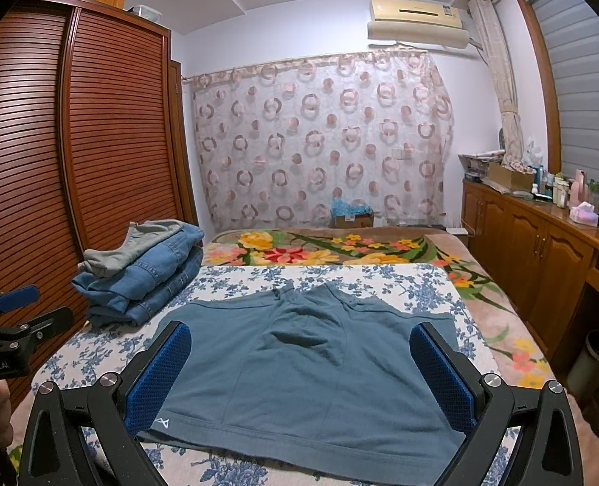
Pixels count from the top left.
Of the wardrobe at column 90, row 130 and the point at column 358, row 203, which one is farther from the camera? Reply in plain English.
The point at column 358, row 203 sits farther back.
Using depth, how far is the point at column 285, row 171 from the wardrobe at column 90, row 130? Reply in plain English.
Approximately 1.63 m.
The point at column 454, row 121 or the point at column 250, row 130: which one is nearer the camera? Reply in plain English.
The point at column 454, row 121 is closer.
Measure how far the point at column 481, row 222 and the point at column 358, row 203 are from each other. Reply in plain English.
Best guess: 1.02 m.
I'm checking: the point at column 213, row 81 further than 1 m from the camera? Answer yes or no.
yes
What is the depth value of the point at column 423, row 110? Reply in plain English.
1.82 m from the camera.
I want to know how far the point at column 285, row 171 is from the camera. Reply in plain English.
Looks like 2.25 m.
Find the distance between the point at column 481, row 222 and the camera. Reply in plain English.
Approximately 1.65 m.
